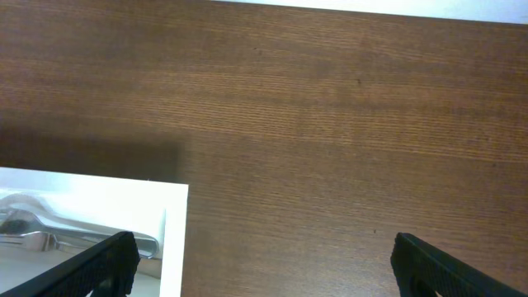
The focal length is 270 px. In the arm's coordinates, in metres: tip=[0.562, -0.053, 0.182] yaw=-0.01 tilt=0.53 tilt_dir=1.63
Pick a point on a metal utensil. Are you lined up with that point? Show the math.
Metal utensil: pixel (26, 234)
Going straight down, the gripper lands at: (269, 198)
Offset right in the picture ≈ -0.261 m
Offset up in the picture ≈ -0.043 m
Picture right, in the arm's axes = (cos(yaw), sin(yaw)) = (cos(-0.01), sin(-0.01)) = (1.000, -0.010)
Picture up, in the arm's axes = (-sin(yaw), cos(yaw)) = (0.010, 1.000)
Move = offset right × picture right + offset up × picture up = -0.261 × (1.000, -0.010) + (-0.043) × (0.010, 1.000) = (-0.261, -0.040) m
Goal = tip + move = (0.562, -0.053) + (-0.261, -0.040) = (0.301, -0.093) m
Distance to move = √((-0.261)² + (-0.040)²) = 0.264 m
Lined up (within 0.02 m)? 0.264 ≥ 0.02, so no
